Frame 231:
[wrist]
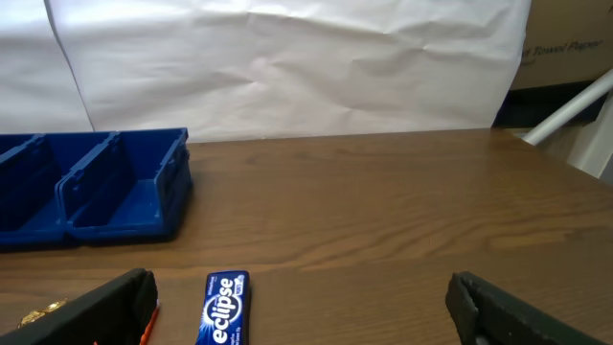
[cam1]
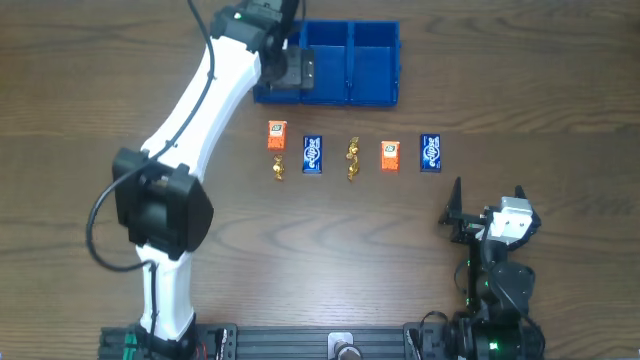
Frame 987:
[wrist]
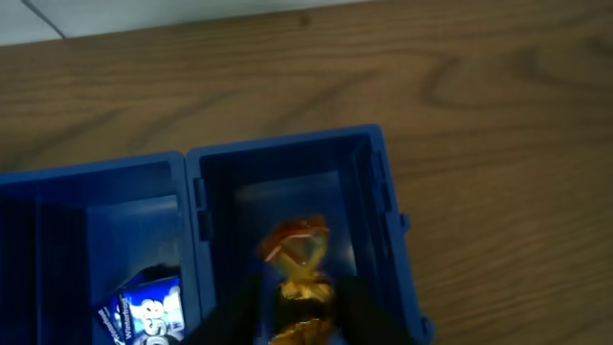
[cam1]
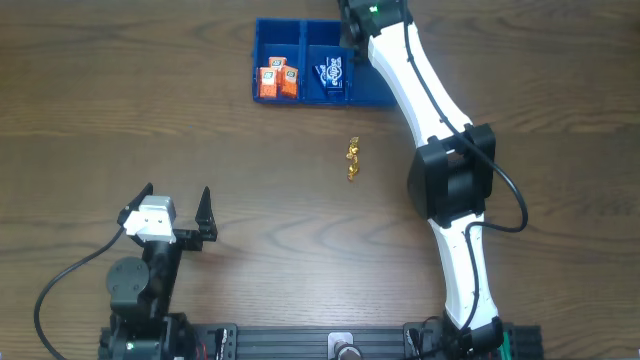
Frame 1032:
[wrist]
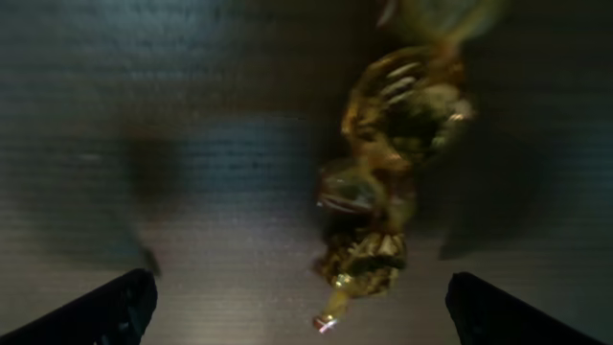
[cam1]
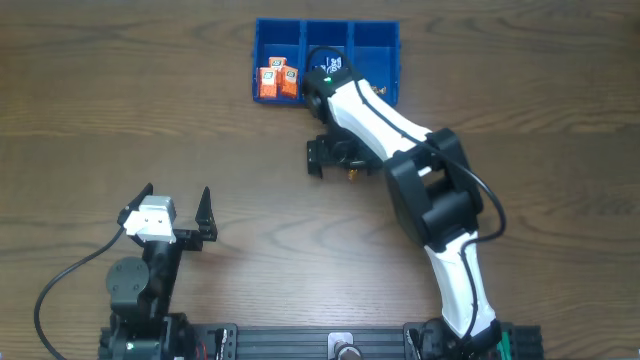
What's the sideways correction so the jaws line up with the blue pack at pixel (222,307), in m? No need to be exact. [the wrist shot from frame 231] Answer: left 0.07 meters
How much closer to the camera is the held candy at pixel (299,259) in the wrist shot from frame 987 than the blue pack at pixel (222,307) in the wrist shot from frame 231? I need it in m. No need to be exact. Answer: 0.17 meters
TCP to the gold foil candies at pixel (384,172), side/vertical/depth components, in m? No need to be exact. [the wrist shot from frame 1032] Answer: right 0.02 meters, up 0.04 meters, back 0.01 meters
